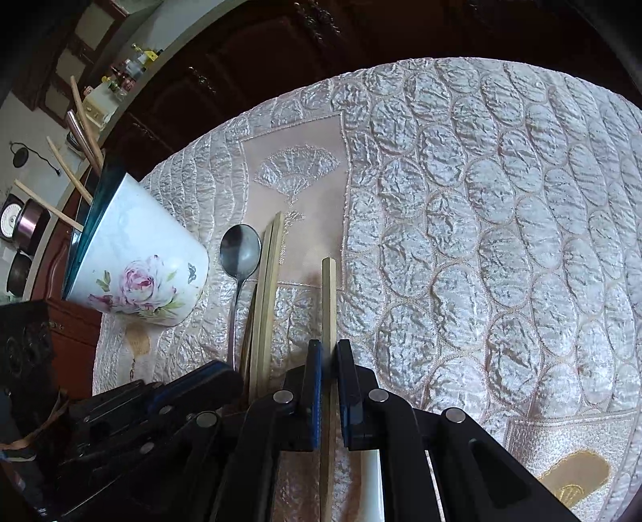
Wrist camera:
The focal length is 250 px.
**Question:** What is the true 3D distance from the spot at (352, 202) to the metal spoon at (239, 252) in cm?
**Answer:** approx 8.7 centimeters

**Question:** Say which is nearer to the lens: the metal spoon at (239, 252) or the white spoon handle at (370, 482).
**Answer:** the white spoon handle

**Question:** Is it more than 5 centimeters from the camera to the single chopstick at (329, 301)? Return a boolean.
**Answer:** True

